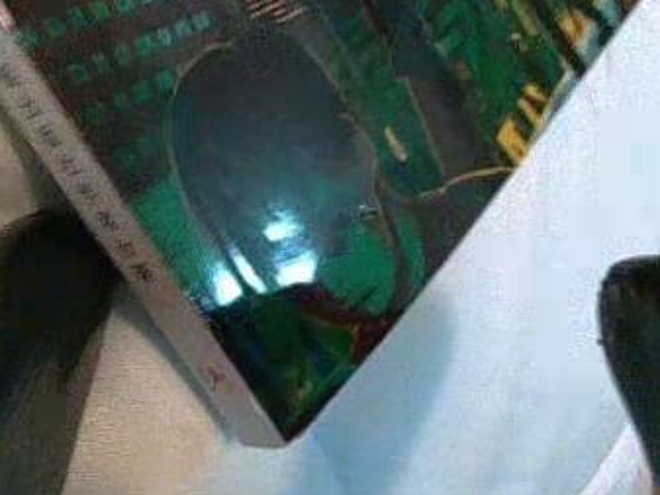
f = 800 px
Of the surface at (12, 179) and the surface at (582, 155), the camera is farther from the surface at (582, 155).
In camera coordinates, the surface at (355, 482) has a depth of 13.3 centimetres.
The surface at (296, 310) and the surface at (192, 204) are 2.0 centimetres apart.
